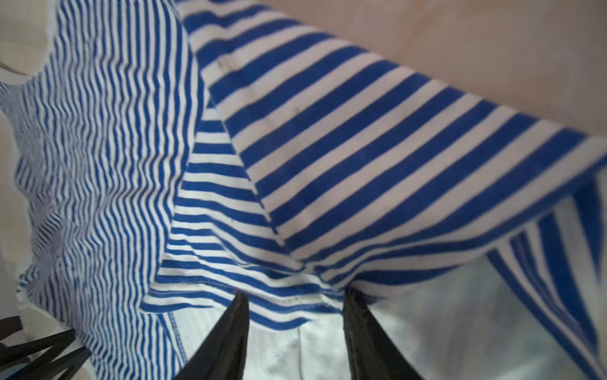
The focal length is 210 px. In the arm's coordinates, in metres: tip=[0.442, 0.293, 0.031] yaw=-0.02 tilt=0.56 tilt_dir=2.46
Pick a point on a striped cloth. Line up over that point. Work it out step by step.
Striped cloth: at (359, 177)
Going straight down, the gripper lands at: (310, 288)
Error right in the picture ~ 0.022 m
Error up in the picture ~ 0.053 m
Picture right, in the arm's axes = (cos(yaw), sin(yaw)) = (cos(-0.02), sin(-0.02)) = (1.000, -0.020)
Picture up, in the arm's axes = (-sin(yaw), cos(yaw)) = (0.020, 1.000)
Move = error right * picture right + error up * picture up = 0.022 * (1.000, -0.020) + 0.053 * (0.020, 1.000) = (0.023, 0.053) m
New position = tip + move = (0.442, 0.293) + (0.023, 0.053) = (0.465, 0.346) m
Length of the move = sqrt(0.023**2 + 0.053**2) = 0.058 m
Lined up before the move (within 0.02 m)? 0.058 >= 0.02, so no
